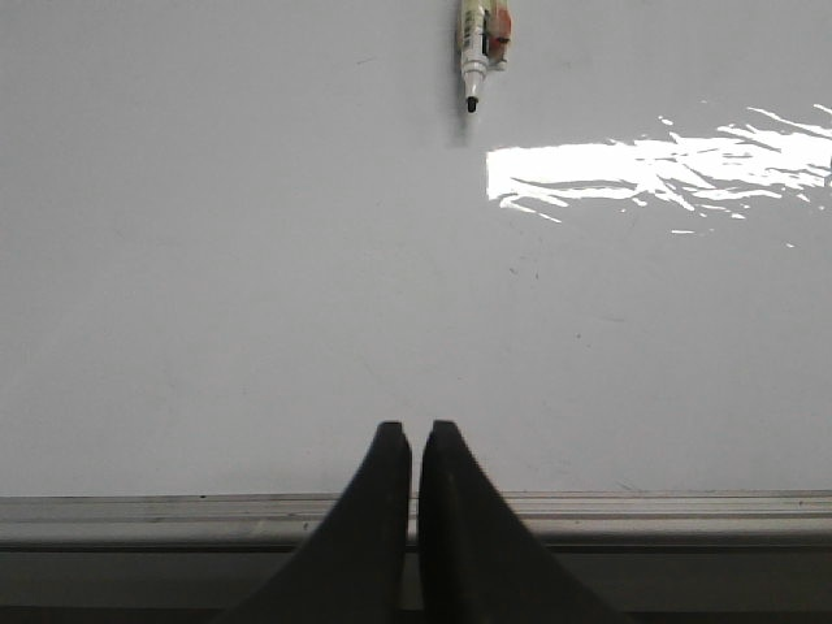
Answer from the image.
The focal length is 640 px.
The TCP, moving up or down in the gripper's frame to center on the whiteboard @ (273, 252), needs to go 2.7 cm down.
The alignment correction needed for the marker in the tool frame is 3.4 cm to the right and 7.1 cm up.
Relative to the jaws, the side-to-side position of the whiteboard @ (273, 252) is 7.0 cm to the left.
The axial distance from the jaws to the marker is 25.8 cm.
